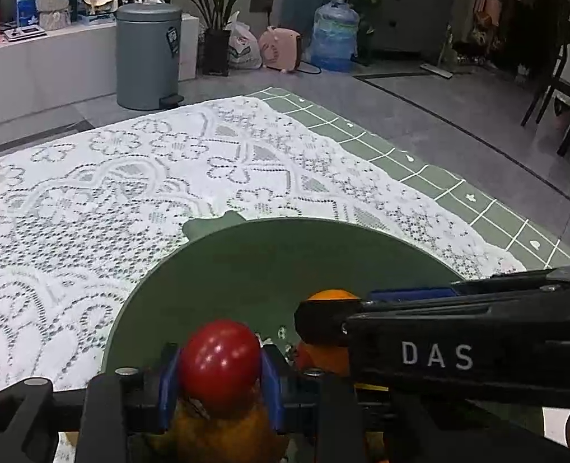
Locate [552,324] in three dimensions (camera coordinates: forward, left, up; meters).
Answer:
(0.072, -0.056, -0.018)

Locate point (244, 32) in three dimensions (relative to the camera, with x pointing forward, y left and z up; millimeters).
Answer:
(1976, 180, 1024)

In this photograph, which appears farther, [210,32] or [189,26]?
[210,32]

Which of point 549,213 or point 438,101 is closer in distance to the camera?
point 549,213

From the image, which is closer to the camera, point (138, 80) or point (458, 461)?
point (458, 461)

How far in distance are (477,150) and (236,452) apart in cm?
204.7

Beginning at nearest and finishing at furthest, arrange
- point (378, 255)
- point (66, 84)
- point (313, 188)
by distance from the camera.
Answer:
point (378, 255), point (313, 188), point (66, 84)

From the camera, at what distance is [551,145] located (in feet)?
7.811

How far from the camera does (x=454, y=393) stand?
0.089 m

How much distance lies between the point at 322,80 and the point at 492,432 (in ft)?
7.491

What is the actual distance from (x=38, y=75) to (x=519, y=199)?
197.2 cm

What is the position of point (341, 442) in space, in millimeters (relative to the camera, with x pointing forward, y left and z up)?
(72, -12, -39)

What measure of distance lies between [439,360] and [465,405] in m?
0.013

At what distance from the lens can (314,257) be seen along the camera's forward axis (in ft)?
0.793

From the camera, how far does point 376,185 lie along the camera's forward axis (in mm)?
460

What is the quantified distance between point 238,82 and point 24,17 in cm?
103.3

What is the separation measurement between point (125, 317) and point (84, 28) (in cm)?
159.5

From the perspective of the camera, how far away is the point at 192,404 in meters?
0.135

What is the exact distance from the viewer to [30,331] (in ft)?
0.749

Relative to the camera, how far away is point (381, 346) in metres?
0.109

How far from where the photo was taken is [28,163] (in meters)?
0.379

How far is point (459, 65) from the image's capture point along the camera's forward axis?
143.46 inches

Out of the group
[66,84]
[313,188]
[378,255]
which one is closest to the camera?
[378,255]
